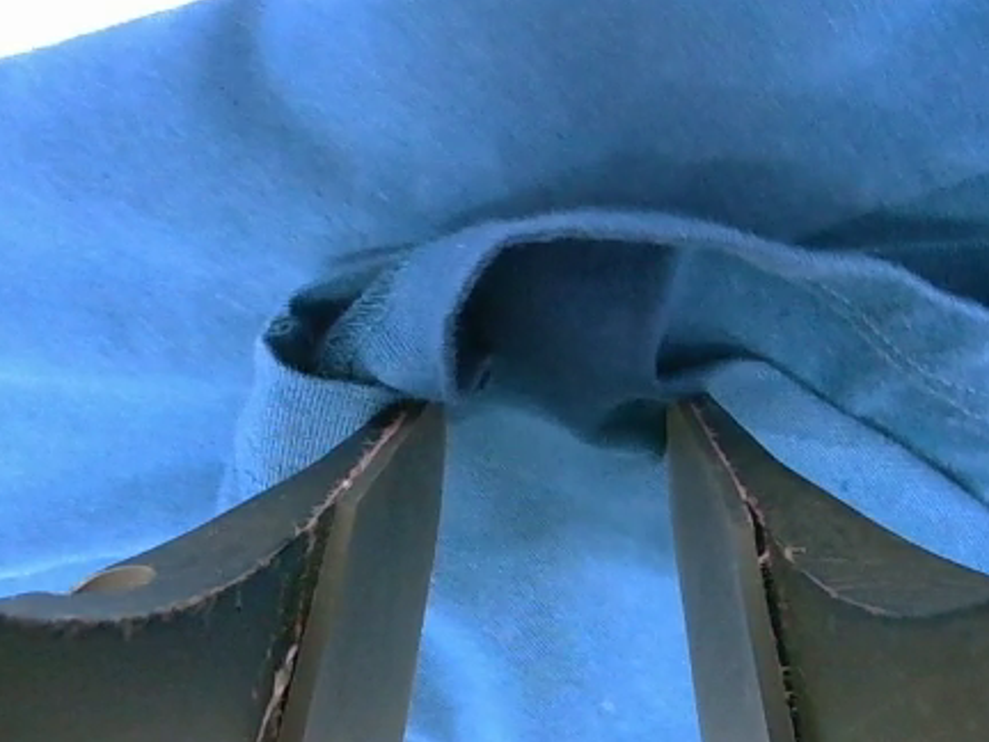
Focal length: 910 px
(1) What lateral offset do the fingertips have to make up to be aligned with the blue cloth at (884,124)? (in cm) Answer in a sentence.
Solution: The lateral offset of the blue cloth at (884,124) from the gripper fingertips is 4.7 cm right.
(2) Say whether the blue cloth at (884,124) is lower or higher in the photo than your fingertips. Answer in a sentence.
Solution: The blue cloth at (884,124) is higher in the photo.
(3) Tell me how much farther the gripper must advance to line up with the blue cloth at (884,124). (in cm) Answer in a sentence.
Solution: Only counting the approach direction, the blue cloth at (884,124) is forward of the fingertip plane by 1.6 cm.
